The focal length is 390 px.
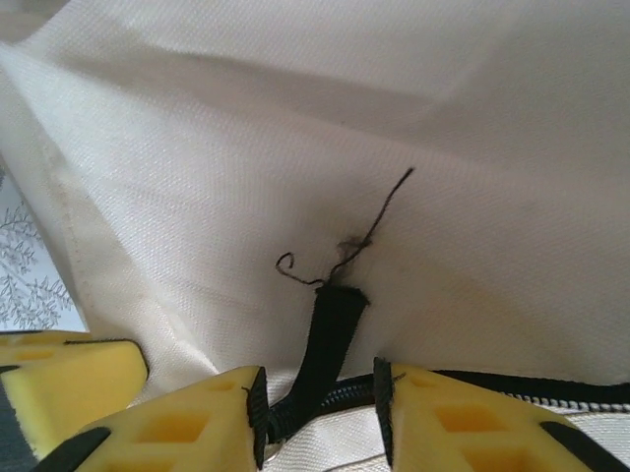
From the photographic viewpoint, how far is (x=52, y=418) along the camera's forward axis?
98 mm

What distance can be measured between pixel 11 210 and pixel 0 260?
0.032 metres

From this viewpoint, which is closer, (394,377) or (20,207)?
(394,377)

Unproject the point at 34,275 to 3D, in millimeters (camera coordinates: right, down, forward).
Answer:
(-172, 24, 230)

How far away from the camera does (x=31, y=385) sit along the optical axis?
0.314 ft

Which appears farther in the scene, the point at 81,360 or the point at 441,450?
the point at 81,360

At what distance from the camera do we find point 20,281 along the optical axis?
9.16 inches

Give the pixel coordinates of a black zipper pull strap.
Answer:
(334,325)

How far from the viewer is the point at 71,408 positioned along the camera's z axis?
103 millimetres

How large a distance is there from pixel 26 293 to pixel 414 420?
25.7cm

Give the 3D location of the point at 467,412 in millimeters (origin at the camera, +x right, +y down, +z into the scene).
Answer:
(28, 33, 71)

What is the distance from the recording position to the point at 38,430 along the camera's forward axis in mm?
96

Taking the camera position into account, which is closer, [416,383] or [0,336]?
[416,383]

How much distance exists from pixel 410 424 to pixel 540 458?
0.063 ft

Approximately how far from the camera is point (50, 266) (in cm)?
22.7

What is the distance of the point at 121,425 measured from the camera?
0.209 ft

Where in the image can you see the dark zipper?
(512, 385)

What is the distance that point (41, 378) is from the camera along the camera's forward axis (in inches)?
3.86
